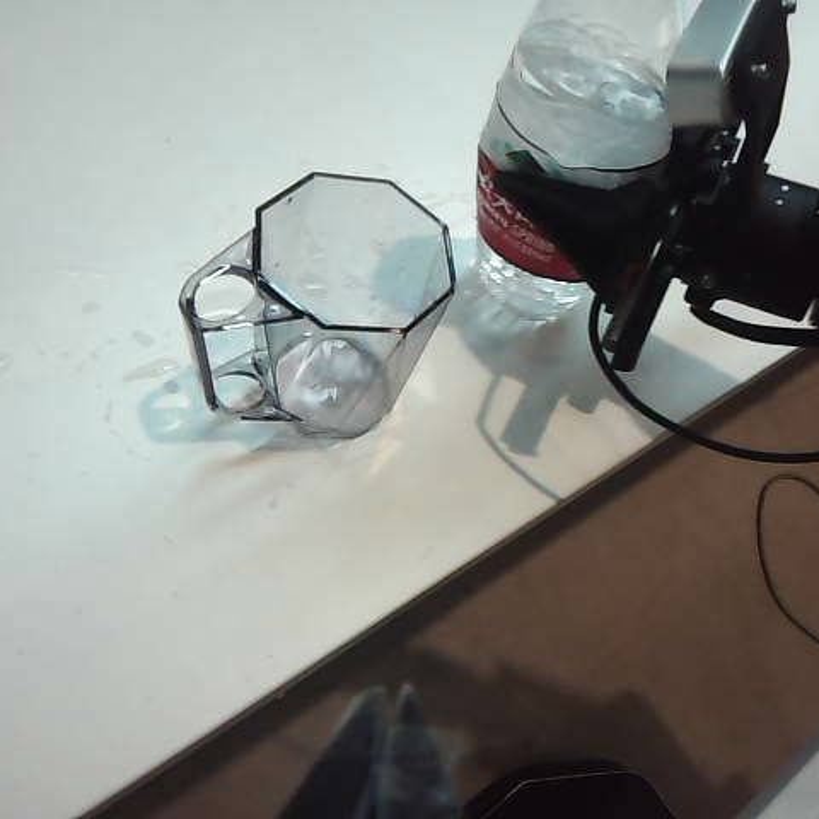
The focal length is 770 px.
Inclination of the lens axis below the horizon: 59 degrees
